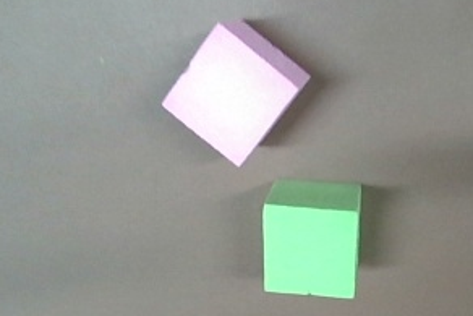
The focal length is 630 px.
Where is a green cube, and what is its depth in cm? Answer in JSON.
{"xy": [311, 216], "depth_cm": 39.1}
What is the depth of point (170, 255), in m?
0.47
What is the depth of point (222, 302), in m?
0.48
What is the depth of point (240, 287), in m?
0.48
